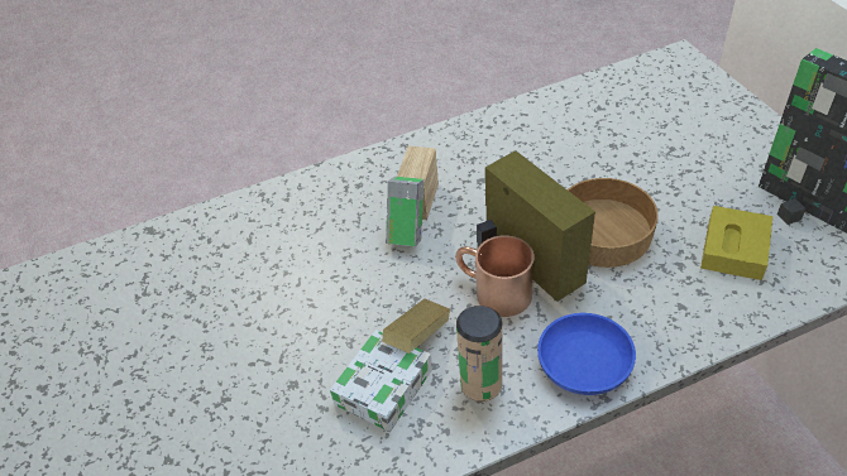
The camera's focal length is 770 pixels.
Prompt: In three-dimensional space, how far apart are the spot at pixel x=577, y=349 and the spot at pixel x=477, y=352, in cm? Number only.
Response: 18

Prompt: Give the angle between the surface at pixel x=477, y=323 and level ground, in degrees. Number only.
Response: 0

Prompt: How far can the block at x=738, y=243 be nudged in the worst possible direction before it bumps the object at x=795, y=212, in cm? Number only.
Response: 3

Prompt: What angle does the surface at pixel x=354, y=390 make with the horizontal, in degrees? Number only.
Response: 0

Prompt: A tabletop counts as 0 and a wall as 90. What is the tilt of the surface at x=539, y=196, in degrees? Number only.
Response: 0

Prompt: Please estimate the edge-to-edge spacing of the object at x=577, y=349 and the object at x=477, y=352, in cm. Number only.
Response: 5

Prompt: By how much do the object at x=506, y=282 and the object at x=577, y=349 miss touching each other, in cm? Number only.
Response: 5

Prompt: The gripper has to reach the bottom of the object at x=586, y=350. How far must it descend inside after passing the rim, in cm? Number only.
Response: 2

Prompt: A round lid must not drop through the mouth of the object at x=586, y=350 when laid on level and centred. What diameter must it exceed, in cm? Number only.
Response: 12

